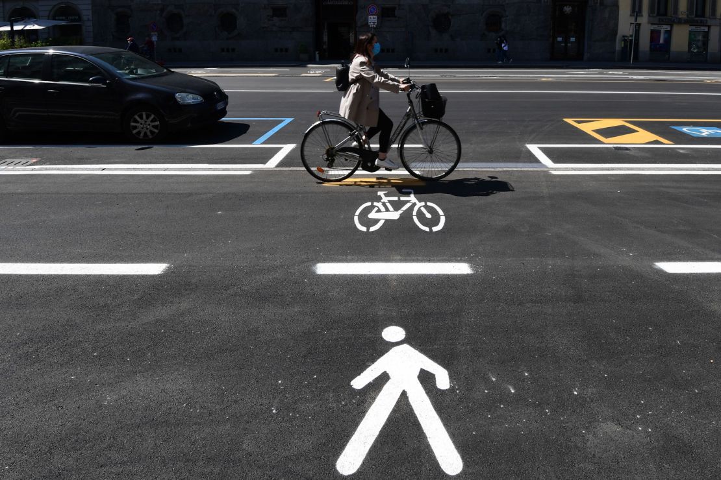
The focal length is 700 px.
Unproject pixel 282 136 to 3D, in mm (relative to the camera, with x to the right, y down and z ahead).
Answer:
(-1360, -1800, 12109)

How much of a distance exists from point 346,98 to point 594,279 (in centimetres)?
403

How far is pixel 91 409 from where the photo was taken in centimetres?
365

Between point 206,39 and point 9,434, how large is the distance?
41475 mm

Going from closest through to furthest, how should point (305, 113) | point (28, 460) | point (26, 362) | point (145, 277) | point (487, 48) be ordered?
point (28, 460), point (26, 362), point (145, 277), point (305, 113), point (487, 48)

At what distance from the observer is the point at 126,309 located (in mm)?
4945

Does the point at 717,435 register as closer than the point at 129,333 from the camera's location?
Yes

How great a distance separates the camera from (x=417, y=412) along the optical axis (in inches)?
142

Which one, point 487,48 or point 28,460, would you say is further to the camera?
point 487,48

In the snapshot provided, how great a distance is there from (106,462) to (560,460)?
6.85 ft

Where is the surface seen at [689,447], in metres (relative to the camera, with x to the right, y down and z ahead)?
(1.55, 0.98, 3.28)

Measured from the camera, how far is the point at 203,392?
381cm

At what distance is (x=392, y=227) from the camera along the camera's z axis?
22.6 ft

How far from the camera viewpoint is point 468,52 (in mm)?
41062

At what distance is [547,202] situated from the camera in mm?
7871

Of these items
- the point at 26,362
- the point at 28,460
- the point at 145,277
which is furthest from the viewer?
the point at 145,277

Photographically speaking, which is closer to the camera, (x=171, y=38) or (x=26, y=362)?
(x=26, y=362)

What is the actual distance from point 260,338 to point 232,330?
0.78ft

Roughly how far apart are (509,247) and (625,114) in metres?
9.86

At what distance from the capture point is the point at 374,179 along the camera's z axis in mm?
9023

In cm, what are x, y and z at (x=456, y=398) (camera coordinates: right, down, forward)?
(51, 85, 374)

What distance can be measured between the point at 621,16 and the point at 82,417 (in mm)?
43254

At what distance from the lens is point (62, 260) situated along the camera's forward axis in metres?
6.00
